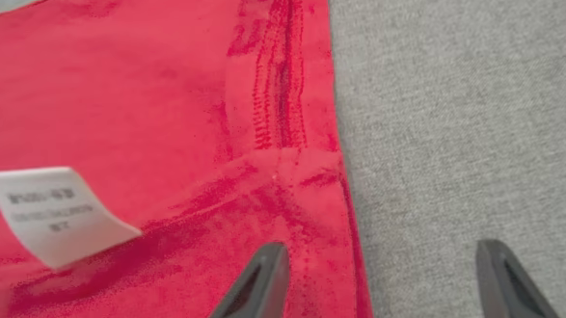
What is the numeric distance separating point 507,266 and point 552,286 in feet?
0.12

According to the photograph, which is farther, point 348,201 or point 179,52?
point 179,52

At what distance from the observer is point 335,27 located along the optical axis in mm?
201

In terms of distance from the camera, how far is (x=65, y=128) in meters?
0.21

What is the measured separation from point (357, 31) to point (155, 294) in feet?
0.41

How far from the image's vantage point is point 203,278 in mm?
143

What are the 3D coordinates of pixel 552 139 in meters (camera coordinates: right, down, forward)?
(0.082, -0.007, 0.136)

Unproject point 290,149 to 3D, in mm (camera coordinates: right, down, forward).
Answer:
(3, -3, 150)

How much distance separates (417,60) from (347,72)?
0.03 metres

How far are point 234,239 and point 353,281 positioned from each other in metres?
0.04

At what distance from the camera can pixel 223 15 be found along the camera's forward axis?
0.23m

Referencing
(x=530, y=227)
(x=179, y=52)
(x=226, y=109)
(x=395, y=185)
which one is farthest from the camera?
(x=179, y=52)

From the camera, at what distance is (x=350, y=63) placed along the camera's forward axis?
18.5 centimetres

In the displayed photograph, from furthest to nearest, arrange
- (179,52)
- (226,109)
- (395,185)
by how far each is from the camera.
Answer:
(179,52) > (226,109) > (395,185)

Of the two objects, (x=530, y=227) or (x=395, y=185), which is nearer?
(x=530, y=227)

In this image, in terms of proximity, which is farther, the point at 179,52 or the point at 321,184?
the point at 179,52

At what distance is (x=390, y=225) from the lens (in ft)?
0.45

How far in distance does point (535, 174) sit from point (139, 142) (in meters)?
0.14

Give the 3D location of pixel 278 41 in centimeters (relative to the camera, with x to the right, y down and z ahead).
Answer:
(-0.1, -4.6, 19.7)

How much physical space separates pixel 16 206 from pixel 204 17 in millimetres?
131

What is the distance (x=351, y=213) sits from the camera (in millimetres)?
133

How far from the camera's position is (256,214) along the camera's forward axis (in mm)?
145

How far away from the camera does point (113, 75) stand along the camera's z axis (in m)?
0.23
